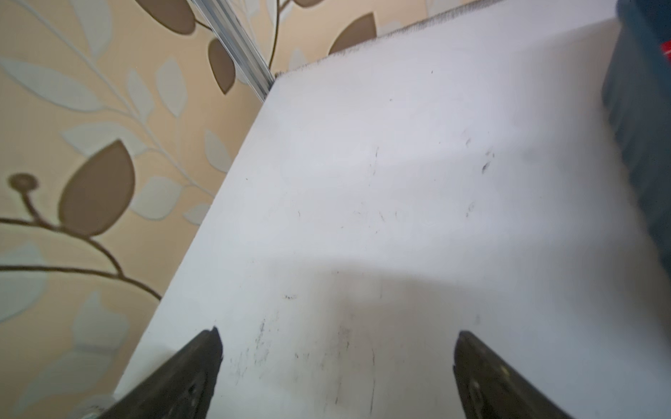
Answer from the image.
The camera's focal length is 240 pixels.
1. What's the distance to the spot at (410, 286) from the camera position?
It's about 0.167 metres away.
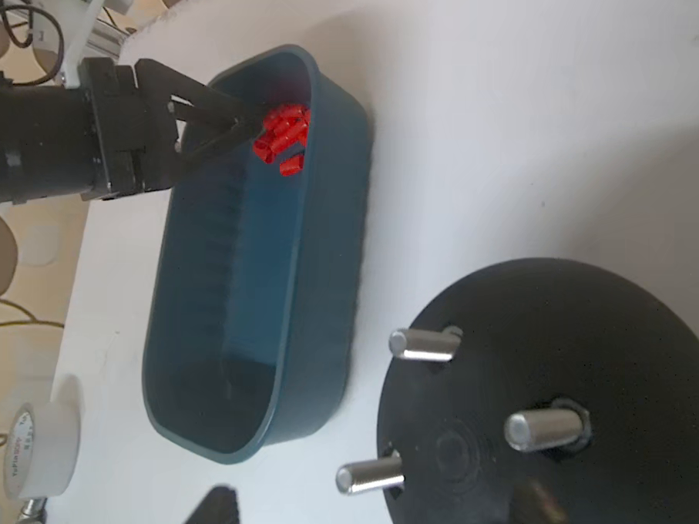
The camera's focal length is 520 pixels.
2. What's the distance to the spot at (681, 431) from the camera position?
It's about 0.137 metres away.
